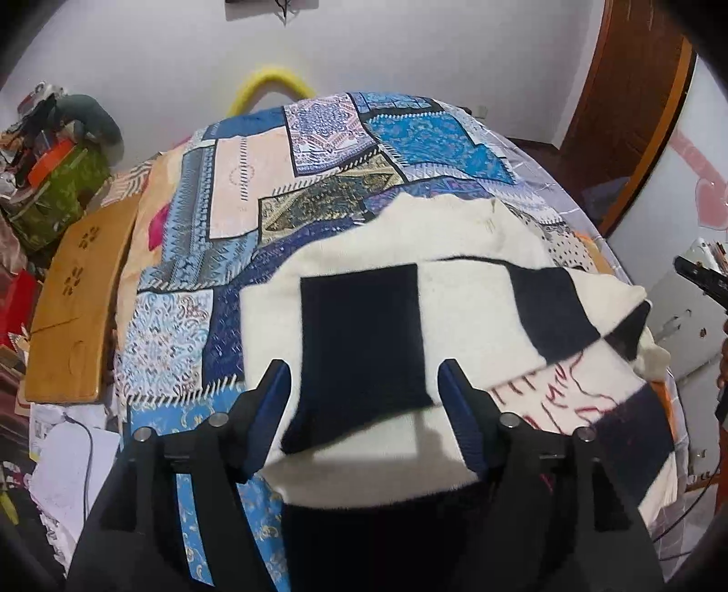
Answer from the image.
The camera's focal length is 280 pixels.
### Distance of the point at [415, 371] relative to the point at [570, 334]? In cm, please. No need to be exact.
16 centimeters.

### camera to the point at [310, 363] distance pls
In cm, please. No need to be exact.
22 centimeters.

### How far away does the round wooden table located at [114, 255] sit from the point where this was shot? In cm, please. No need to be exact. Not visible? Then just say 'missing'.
missing

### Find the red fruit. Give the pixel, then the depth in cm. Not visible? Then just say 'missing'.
missing

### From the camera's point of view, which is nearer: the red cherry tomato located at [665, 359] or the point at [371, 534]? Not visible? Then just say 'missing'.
missing

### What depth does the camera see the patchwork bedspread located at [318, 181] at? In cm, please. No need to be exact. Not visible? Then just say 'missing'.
48 centimeters.

